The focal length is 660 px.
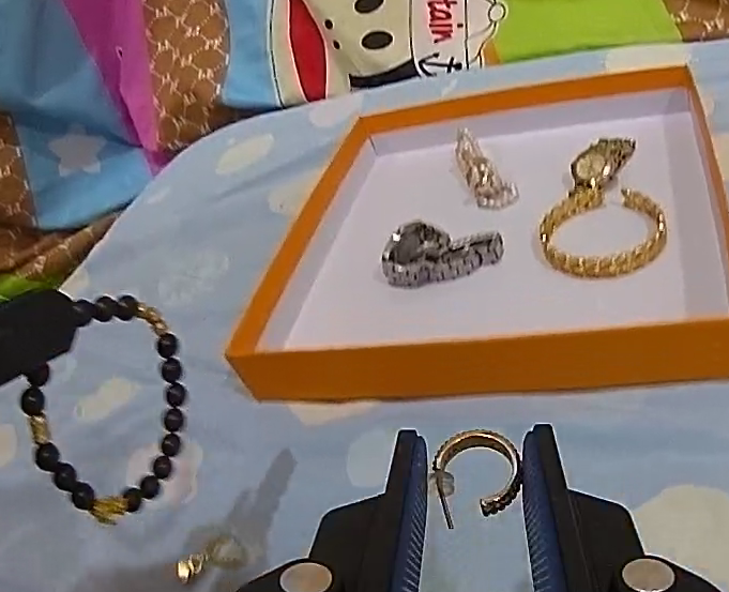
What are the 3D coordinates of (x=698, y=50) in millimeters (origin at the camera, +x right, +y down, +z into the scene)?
(226, -172, 396)

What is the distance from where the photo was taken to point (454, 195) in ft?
1.192

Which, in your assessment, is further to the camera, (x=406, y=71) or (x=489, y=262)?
(x=406, y=71)

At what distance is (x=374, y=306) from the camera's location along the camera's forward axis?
318 mm

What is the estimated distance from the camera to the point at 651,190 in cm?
30.3

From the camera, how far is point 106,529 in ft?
0.902

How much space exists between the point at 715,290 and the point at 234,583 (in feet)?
0.723

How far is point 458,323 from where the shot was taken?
28.7 cm

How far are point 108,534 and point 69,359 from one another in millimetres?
154

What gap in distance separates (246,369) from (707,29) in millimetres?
433

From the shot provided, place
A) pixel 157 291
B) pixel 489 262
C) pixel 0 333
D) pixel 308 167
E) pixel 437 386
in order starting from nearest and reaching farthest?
pixel 0 333 < pixel 437 386 < pixel 489 262 < pixel 157 291 < pixel 308 167

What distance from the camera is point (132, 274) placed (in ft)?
1.448

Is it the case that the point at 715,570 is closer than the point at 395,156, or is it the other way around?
the point at 715,570

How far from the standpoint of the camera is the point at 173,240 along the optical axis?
44.9 centimetres

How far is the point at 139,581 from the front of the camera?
0.247 m

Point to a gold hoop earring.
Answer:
(472, 475)

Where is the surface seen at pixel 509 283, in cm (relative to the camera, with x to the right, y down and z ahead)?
(6.5, -0.6, 29.4)

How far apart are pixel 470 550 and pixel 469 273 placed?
14.1cm
